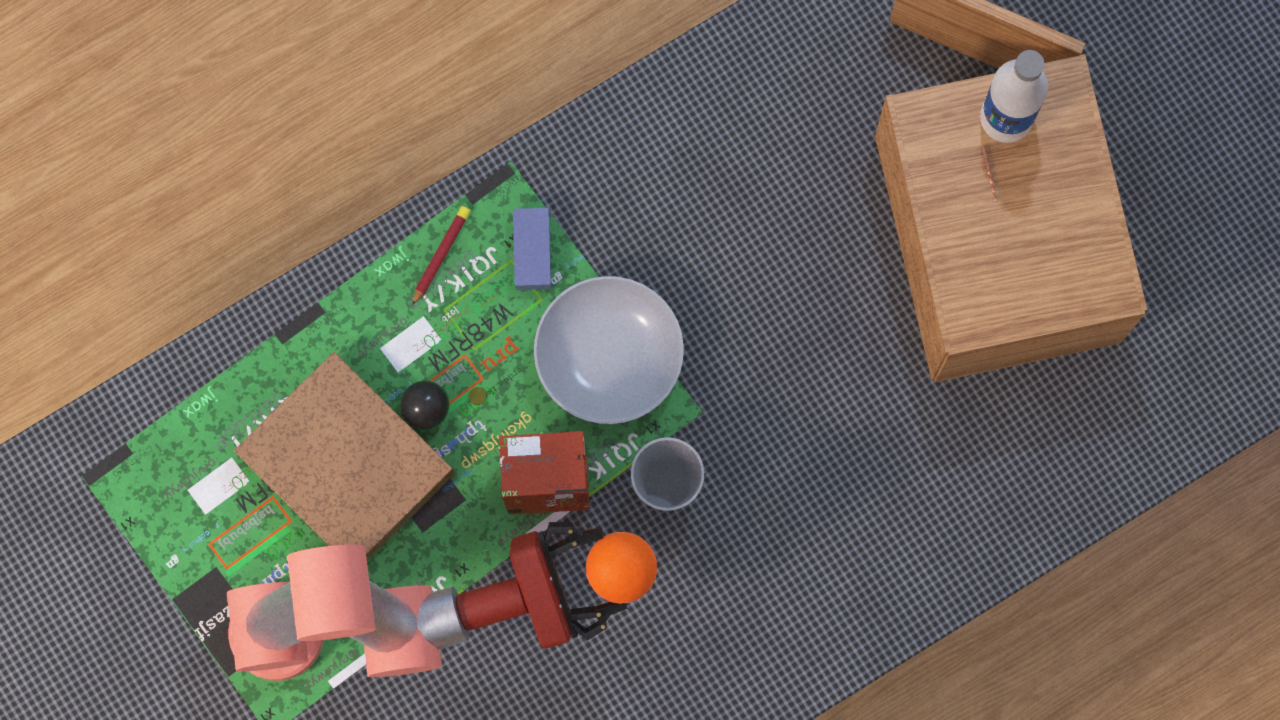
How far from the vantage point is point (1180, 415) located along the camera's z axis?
3762 millimetres

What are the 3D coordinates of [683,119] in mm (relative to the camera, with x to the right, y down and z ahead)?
(52, -285, 3825)

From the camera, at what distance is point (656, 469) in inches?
147.70

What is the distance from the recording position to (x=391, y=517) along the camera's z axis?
3700mm

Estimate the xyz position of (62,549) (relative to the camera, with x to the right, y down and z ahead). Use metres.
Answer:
(-0.670, 0.220, 3.745)

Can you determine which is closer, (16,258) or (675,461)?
(675,461)

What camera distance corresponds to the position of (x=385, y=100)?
473.0 centimetres

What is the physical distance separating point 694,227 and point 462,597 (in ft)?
1.850

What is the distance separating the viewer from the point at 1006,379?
3.771 metres

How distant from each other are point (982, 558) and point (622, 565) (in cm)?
48.8

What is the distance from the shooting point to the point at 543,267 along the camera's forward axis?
3765 mm

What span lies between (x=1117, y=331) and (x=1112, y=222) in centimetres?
14.2

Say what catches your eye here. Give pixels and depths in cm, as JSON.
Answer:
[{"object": "cup", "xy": [667, 474], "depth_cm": 375.1}, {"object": "bowl", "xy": [608, 350], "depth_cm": 377.3}]

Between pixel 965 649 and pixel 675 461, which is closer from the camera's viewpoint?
pixel 675 461

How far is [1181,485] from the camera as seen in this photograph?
3749 millimetres

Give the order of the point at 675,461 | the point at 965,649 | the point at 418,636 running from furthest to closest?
the point at 965,649 → the point at 675,461 → the point at 418,636

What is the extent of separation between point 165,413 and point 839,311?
79.7 cm

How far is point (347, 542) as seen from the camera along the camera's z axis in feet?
12.124
